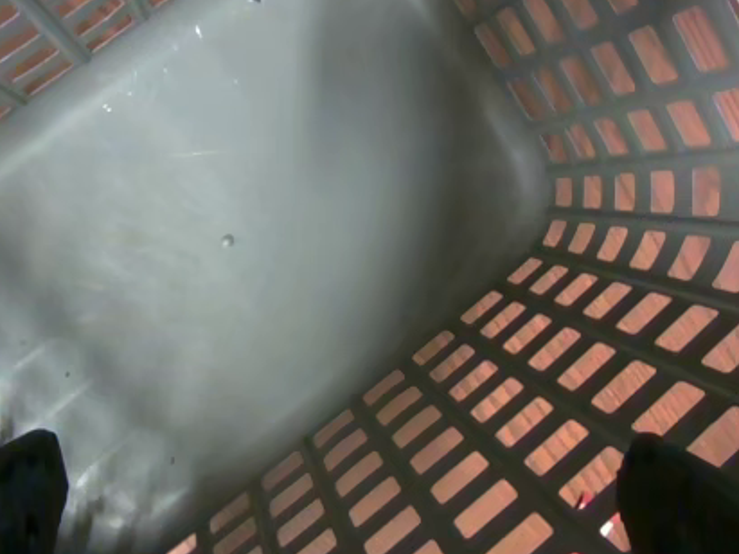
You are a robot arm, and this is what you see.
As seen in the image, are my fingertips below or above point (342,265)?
below
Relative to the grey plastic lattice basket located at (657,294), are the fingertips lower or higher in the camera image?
lower
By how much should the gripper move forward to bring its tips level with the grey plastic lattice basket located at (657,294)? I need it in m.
0.154
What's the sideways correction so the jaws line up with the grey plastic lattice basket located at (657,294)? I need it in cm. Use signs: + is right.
+14.2
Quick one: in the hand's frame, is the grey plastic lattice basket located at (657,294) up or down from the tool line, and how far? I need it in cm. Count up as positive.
-5.5
